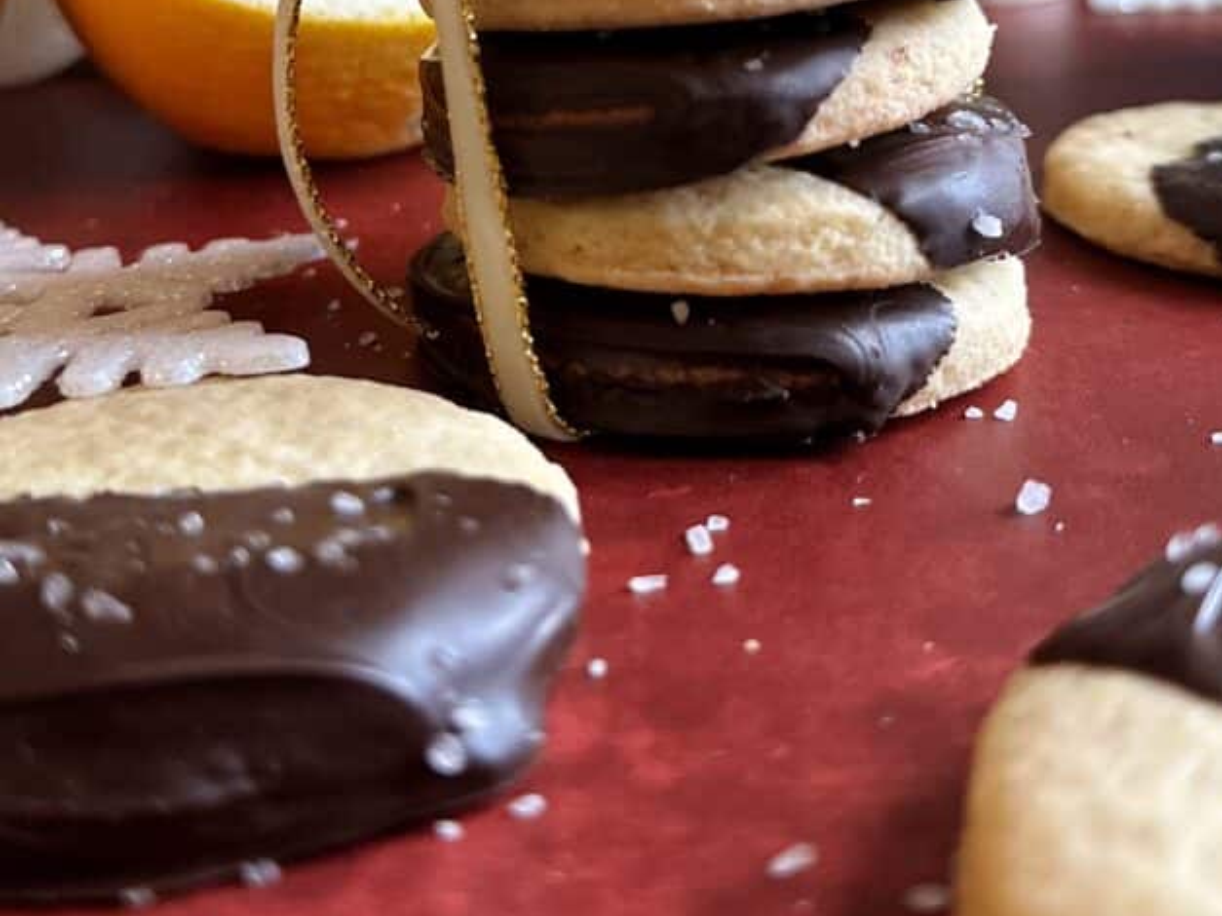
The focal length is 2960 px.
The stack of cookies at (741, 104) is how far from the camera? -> Around 29.8 centimeters.
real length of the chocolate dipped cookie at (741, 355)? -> Around 6.2 centimeters.
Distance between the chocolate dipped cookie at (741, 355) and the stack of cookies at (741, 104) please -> Around 2.8 centimeters.
